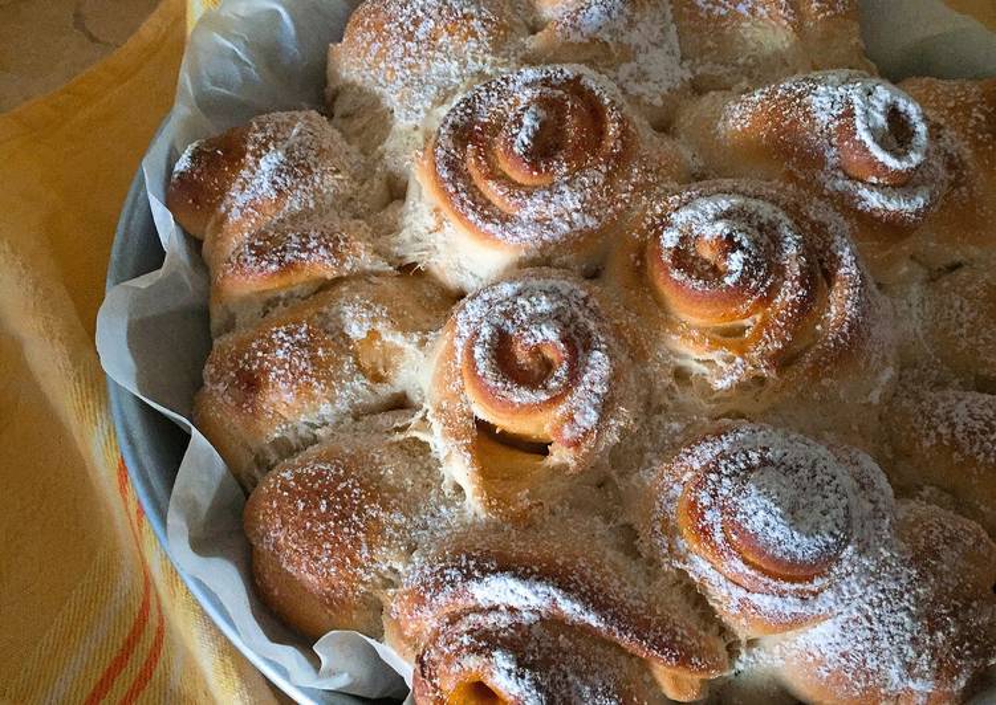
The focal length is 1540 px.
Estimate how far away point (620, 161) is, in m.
0.485
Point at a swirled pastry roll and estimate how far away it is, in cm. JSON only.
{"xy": [543, 626], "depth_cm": 42.2}
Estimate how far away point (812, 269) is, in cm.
45.7
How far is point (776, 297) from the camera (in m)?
0.454
